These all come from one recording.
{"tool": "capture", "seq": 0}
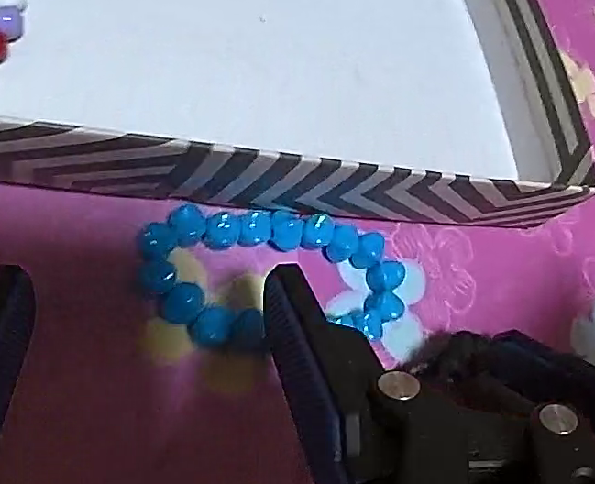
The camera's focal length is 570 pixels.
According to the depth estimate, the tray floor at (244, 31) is eighteen centimetres from the camera.
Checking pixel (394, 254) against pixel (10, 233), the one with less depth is pixel (10, 233).
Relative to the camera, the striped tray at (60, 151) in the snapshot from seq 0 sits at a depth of eleven centimetres.
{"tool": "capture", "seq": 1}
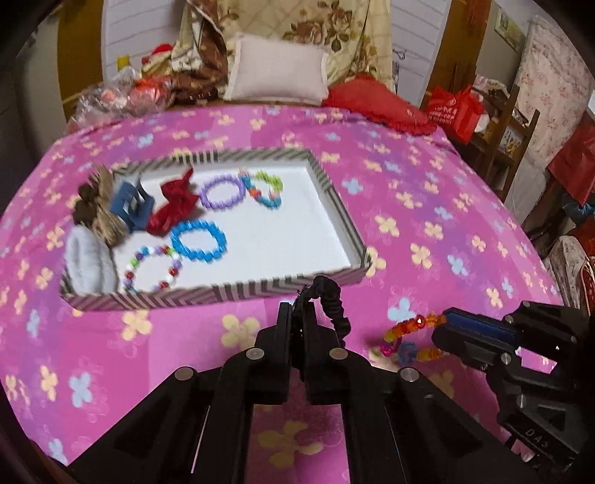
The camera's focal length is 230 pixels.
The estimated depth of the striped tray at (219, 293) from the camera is nineteen centimetres.
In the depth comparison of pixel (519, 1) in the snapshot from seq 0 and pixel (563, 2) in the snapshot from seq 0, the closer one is pixel (519, 1) in the snapshot from seq 0.
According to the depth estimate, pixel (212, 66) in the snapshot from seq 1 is sixty-two centimetres from the camera.
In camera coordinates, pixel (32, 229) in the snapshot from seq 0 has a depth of thirteen centimetres.
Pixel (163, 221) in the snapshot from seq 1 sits twenty-four centimetres from the camera.
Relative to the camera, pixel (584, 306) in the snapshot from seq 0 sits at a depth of twenty-two centimetres.
